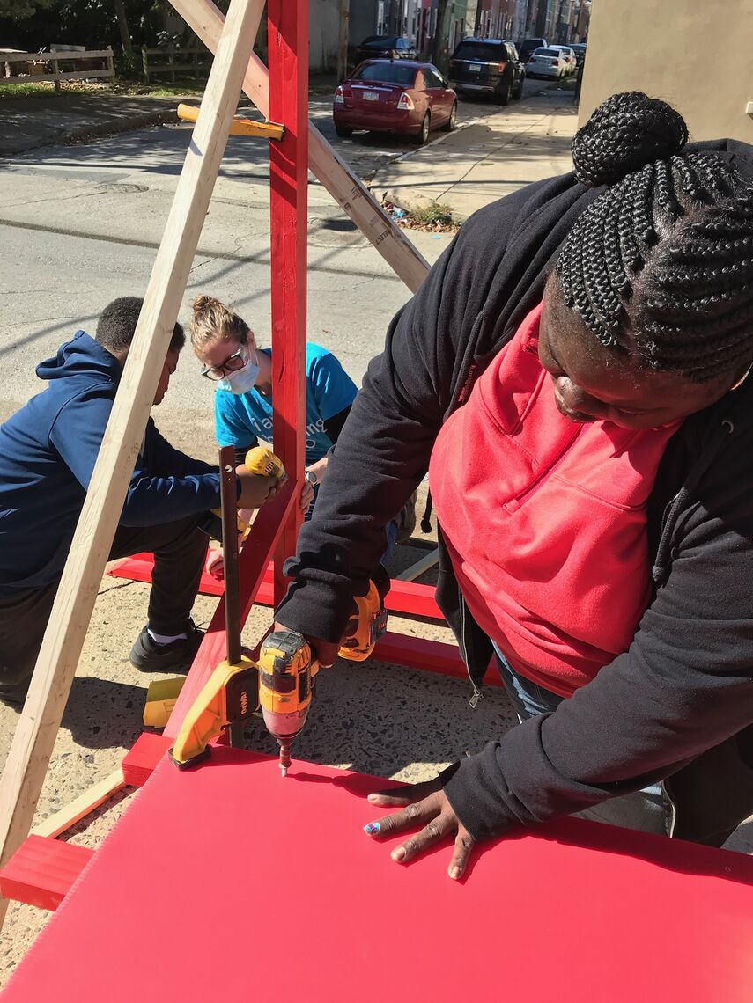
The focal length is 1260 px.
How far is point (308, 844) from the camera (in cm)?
155.8
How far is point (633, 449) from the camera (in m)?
1.360
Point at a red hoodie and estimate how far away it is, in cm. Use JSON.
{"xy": [544, 518], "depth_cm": 142.4}
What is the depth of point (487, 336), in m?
1.488
